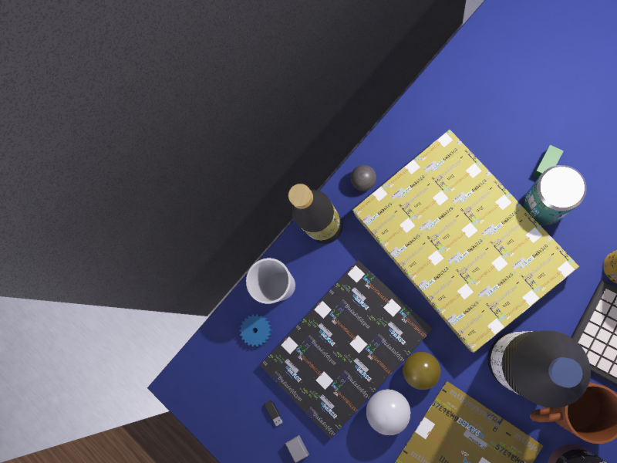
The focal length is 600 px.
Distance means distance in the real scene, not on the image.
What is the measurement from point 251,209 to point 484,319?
782mm

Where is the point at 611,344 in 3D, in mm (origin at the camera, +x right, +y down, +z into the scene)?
(448, 167, 892)

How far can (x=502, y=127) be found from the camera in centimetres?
99.1

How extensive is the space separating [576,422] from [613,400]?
0.09 metres

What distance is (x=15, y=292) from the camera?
95.7 cm

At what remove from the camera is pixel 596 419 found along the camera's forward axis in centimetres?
88.9

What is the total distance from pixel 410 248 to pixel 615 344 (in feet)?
1.09

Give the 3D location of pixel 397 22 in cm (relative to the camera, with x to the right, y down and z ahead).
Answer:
(21.5, -50.3, 145.4)

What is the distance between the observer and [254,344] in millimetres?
988

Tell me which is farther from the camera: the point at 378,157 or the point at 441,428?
the point at 378,157

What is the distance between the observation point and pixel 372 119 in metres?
1.82

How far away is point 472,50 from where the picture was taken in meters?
1.02

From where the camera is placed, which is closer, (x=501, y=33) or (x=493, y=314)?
(x=493, y=314)

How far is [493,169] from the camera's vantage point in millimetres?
982

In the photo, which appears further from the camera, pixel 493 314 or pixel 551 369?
pixel 493 314

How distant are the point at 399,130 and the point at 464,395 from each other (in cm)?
44.1

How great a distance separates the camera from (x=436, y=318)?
958mm
